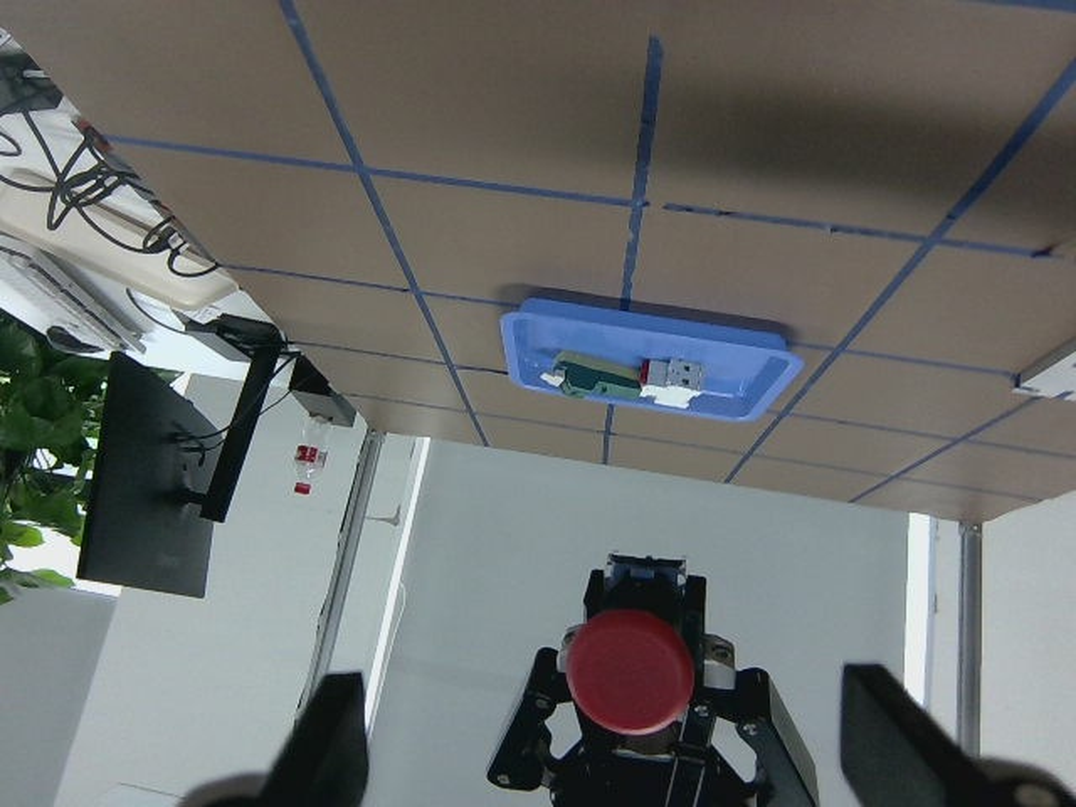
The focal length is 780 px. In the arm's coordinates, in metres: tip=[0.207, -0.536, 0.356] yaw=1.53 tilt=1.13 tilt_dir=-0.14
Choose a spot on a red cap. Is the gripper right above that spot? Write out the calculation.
Red cap: pixel (629, 663)
Where the gripper would land: above the picture
Error right in the picture ≈ 0.016 m
Error up in the picture ≈ -0.111 m
Picture right, in the arm's axes = (cos(yaw), sin(yaw)) = (cos(1.53), sin(1.53)) = (0.041, 0.999)
Picture up, in the arm's axes = (-sin(yaw), cos(yaw)) = (-0.999, 0.041)
Move = error right × picture right + error up × picture up = 0.016 × (0.041, 0.999) + (-0.111) × (-0.999, 0.041) = (0.112, 0.011) m
New position = tip + move = (0.207, -0.536) + (0.112, 0.011) = (0.319, -0.525) m
Distance to move = √(0.112² + 0.011²) = 0.113 m
Lined up (within 0.02 m)? 0.113 ≥ 0.02, so no
